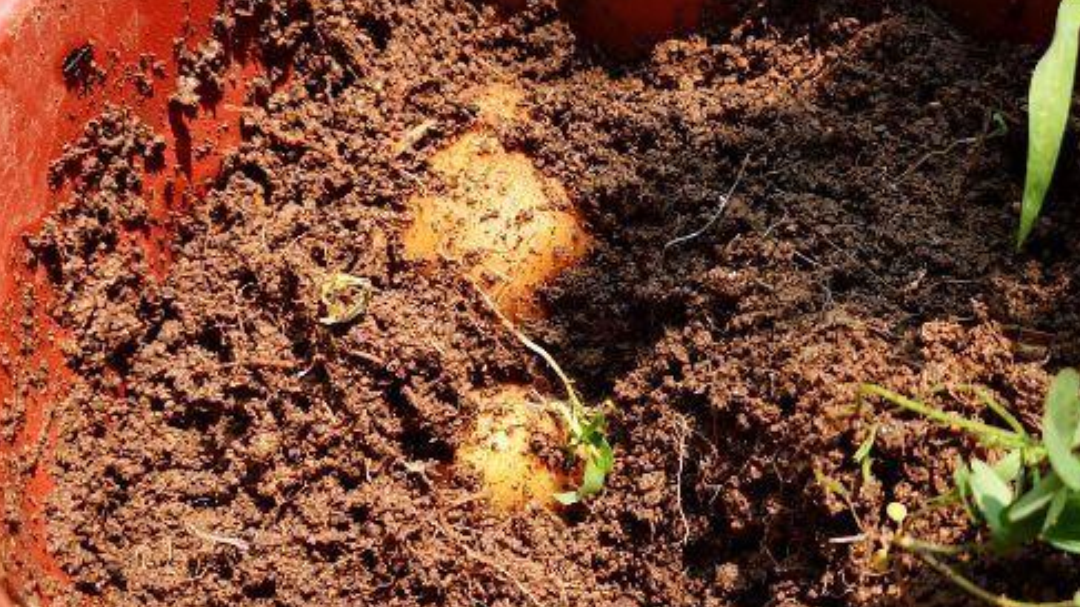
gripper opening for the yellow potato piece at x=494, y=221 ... 32 millimetres.
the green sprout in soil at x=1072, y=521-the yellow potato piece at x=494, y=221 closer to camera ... The green sprout in soil.
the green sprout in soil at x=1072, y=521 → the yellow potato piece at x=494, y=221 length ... 134 millimetres.
